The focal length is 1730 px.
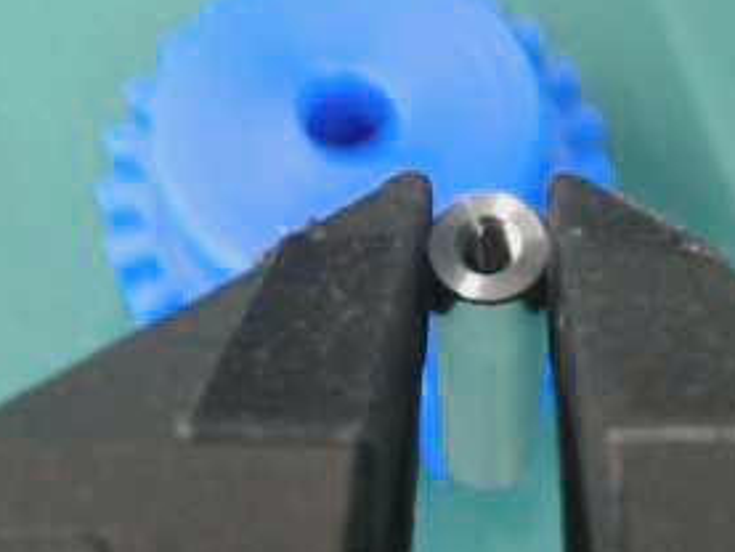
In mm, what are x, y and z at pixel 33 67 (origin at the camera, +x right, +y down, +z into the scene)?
(-61, -38, 316)

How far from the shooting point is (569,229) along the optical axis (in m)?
0.14

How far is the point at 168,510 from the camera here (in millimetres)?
88

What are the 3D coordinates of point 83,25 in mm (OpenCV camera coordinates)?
(-52, -46, 320)

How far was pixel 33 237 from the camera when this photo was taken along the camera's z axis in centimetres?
29.9

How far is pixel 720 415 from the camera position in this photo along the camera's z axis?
3.92 inches

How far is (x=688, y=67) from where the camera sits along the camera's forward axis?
30.8 centimetres

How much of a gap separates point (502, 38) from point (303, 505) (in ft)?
0.58

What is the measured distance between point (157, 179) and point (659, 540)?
0.17m

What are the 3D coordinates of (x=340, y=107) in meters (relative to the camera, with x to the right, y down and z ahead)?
(-0.004, -0.025, 0.260)

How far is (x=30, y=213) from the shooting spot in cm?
30.1

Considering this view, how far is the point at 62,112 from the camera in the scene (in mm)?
311

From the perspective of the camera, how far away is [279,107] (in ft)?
0.84

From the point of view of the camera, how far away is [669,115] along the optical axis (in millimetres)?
303

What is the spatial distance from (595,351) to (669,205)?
18.3cm

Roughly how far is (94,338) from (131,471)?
19.9 cm
